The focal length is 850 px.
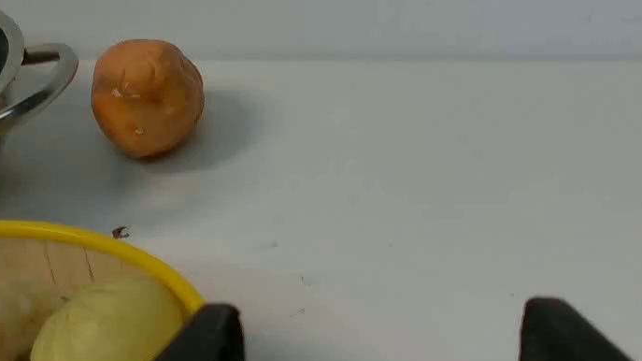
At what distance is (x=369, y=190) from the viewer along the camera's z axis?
0.444m

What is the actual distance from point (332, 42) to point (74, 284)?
0.304 meters

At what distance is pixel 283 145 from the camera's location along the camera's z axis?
0.486 metres

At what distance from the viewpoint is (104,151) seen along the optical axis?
0.493 m

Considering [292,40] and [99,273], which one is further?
[292,40]

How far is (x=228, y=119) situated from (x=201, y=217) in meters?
0.099

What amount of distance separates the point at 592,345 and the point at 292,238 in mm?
318

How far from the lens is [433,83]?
1.767 ft

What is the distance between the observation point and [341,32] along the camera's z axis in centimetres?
57.3

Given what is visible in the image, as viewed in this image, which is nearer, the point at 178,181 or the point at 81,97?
the point at 178,181

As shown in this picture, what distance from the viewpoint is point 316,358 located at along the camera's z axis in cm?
34.6

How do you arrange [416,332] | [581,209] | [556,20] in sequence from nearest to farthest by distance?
[416,332]
[581,209]
[556,20]

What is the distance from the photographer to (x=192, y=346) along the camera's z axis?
10.2 centimetres

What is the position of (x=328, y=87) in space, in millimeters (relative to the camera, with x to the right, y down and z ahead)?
(5, -60, 543)

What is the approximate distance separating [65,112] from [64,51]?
0.114 metres

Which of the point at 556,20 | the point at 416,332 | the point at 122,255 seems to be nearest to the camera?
the point at 122,255

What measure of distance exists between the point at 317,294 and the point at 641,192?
176mm

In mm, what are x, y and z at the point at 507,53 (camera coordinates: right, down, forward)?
(126, -85, 564)

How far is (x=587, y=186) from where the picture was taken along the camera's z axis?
43.3 cm

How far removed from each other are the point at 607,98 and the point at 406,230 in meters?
0.178

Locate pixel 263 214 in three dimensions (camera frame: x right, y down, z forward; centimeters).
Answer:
(-2.9, 1.7, 43.2)

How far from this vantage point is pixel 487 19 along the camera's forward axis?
551 millimetres

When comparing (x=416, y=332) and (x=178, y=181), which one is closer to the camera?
(x=416, y=332)
